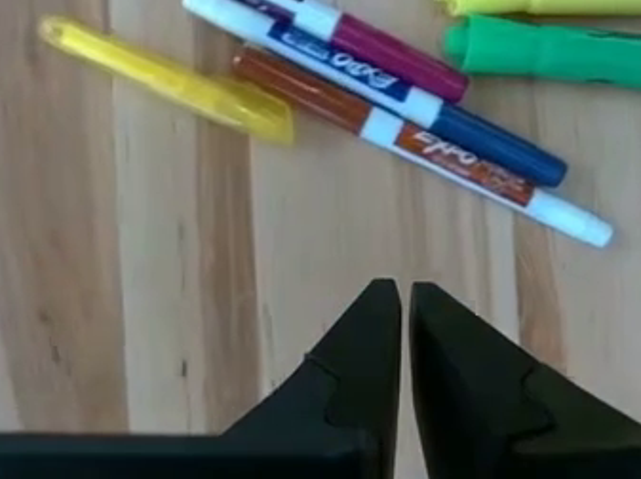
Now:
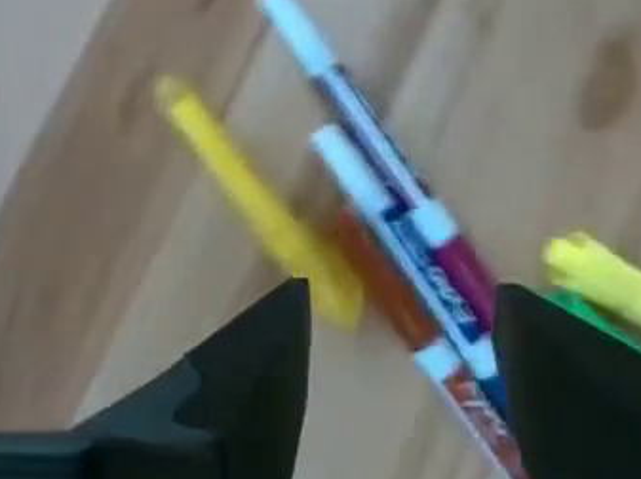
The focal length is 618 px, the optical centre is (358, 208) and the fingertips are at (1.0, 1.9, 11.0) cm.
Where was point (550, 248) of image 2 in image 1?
out of view
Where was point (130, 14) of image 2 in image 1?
out of view
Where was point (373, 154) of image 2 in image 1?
out of view
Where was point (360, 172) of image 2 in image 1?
[234, 10]
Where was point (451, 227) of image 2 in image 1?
[333, 13]
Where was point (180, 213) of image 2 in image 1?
[116, 120]
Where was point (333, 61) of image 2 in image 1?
out of view
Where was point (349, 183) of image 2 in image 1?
[230, 24]
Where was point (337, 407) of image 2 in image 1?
[320, 208]
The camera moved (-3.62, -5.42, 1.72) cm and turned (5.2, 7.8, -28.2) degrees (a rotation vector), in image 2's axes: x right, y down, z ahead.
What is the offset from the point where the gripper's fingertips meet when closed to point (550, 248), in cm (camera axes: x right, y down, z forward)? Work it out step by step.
Match in image 1: out of view, so can't triangulate
Estimated depth ≈ 19.6 cm
Right of the camera = (x - centre x) × depth / focal length = (550 - 358) × 19.6 / 618 = 6.1 cm
Down from the camera = (y - centre y) × depth / focal length = (248 - 208) × 19.6 / 618 = 1.3 cm
From the fingertips = (right, down, depth) - fingertips = (6.1, 1.3, 19.6) - (1.0, 1.9, 11.0) = (5.1, -0.6, 8.6) cm
If I closed now, would that point be between the fingertips? no
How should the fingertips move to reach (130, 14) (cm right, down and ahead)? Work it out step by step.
Match in image 1: out of view, so can't triangulate
Estimated depth ≈ 17.9 cm
Right of the camera = (x - centre x) × depth / focal length = (130 - 358) × 17.9 / 618 = -6.6 cm
Down from the camera = (y - centre y) × depth / focal length = (14 - 208) × 17.9 / 618 = -5.6 cm
From the fingertips = (right, down, depth) - fingertips = (-6.6, -5.6, 17.9) - (1.0, 1.9, 11.0) = (-7.6, -7.5, 6.9) cm
If I closed now, would that point be between the fingertips? no
